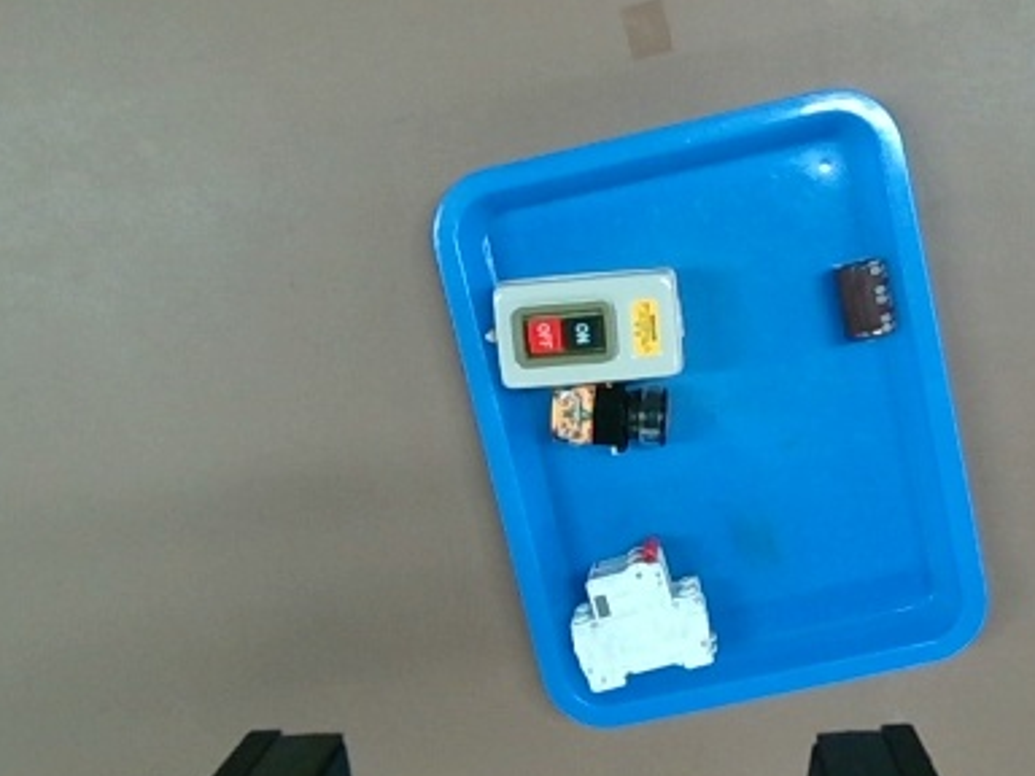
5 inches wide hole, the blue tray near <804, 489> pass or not no
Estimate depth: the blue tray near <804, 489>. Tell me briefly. The depth is 24.4 inches.
